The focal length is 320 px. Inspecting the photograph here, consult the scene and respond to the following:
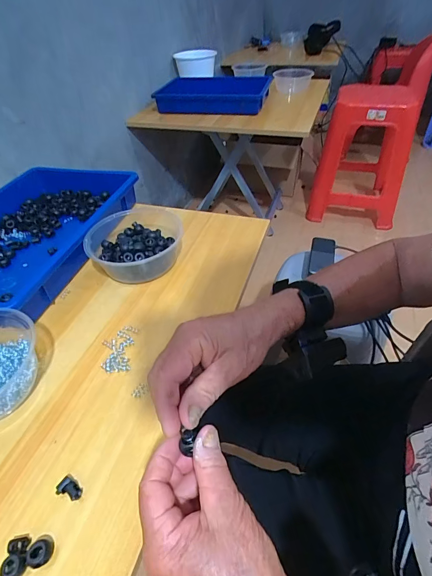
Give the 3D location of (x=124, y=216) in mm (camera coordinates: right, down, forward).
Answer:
(-151, -117, 533)

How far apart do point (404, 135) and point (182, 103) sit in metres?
0.798

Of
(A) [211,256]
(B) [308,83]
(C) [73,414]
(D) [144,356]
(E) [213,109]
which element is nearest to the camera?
(C) [73,414]

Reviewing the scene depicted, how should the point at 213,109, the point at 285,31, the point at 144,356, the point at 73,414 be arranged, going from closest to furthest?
the point at 73,414 → the point at 144,356 → the point at 213,109 → the point at 285,31

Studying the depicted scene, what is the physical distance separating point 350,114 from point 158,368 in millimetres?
1234

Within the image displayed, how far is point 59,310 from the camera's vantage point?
455 millimetres

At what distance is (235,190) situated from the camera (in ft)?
5.330

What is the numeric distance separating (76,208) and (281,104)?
802 millimetres

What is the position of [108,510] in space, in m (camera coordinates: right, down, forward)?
(-0.092, 0.192, 0.278)

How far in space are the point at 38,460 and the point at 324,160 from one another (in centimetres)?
133.1

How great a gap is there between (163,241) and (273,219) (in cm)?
105.5

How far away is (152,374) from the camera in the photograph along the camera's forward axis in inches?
10.13

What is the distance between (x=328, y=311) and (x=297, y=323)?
0.142ft

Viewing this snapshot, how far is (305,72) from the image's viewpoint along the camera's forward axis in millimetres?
1152

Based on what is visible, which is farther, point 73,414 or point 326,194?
point 326,194

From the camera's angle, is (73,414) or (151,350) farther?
(151,350)

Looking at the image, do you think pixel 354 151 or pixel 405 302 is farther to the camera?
pixel 354 151

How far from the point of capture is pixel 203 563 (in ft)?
0.608

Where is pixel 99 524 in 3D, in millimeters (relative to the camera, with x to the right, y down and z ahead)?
(-98, 198, 272)

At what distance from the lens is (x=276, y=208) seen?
1454 millimetres

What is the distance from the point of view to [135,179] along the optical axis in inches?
24.52

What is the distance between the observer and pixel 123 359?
0.386m

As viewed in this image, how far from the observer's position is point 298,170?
4.999ft
